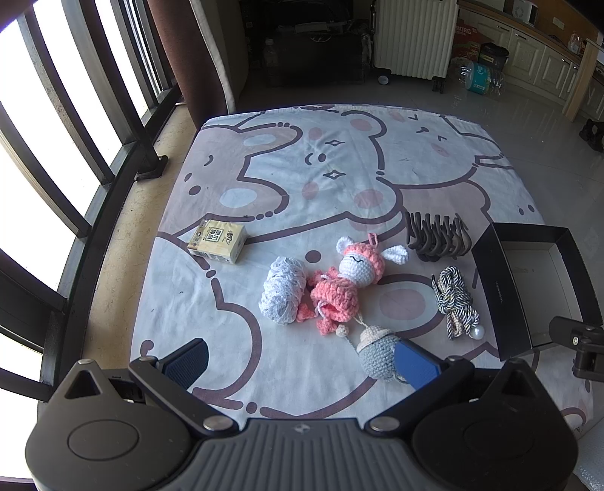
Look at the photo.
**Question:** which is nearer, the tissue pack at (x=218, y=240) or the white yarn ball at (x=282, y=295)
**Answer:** white yarn ball

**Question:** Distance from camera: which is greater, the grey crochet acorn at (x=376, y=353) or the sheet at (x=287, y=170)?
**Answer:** sheet

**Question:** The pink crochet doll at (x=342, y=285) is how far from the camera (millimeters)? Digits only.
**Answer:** 309

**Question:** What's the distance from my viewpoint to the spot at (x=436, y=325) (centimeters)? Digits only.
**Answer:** 32.9

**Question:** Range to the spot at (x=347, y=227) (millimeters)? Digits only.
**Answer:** 405

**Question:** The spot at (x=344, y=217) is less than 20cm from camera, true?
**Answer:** no

